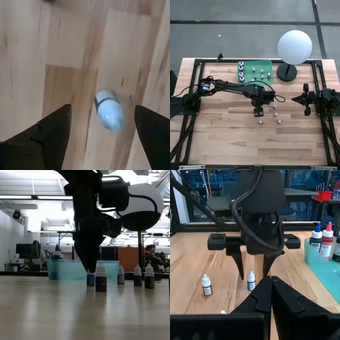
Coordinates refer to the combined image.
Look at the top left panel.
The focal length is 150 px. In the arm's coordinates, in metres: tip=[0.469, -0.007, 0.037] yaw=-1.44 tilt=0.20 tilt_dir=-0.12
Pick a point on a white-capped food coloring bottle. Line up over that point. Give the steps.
White-capped food coloring bottle: pixel (108, 109)
Spot straight below the gripper: (106, 113)
Offset right in the picture ~ 0.001 m
Offset up in the picture ~ 0.005 m
Picture right, in the arm's axes = (cos(yaw), sin(yaw)) = (cos(-1.44), sin(-1.44)) = (0.130, -0.991)
Picture up, in the arm's axes = (-sin(yaw), cos(yaw)) = (0.991, 0.130)
Move = offset right * picture right + offset up * picture up = 0.001 * (0.130, -0.991) + 0.005 * (0.991, 0.130) = (0.005, 0.000) m
Goal = tip + move = (0.469, -0.007) + (0.005, 0.000) = (0.474, -0.007) m
Length of the move = sqrt(0.005**2 + 0.000**2) = 0.005 m
Lined up to begin with (within 0.02 m)? 0.005 < 0.02, so yes
